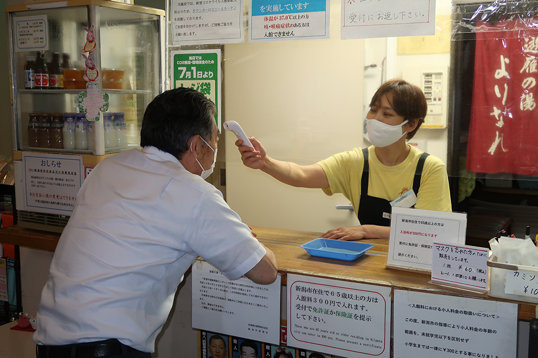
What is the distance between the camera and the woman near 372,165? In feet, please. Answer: 7.1
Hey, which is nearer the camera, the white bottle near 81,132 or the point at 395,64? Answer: point at 395,64
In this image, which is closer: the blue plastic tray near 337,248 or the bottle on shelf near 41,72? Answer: blue plastic tray
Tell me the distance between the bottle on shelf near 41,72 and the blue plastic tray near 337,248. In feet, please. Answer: 4.5
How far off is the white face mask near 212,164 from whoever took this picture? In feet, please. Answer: 6.3
